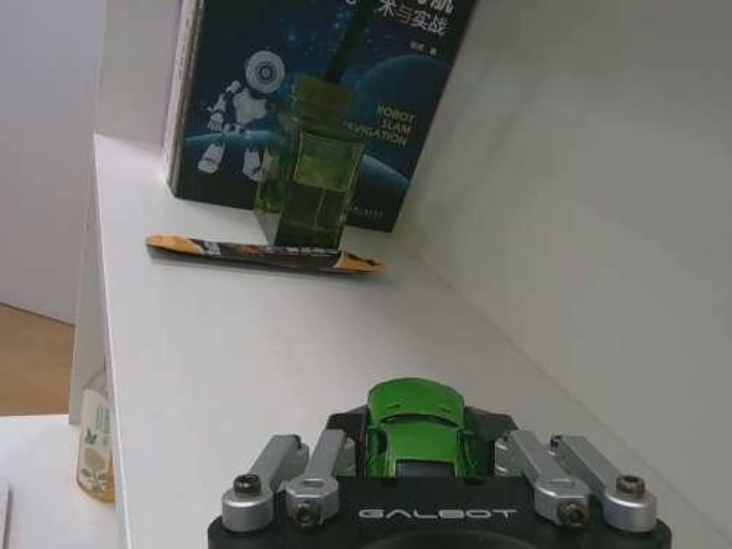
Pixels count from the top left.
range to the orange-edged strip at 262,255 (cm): 36.9
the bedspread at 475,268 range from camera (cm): Not found.
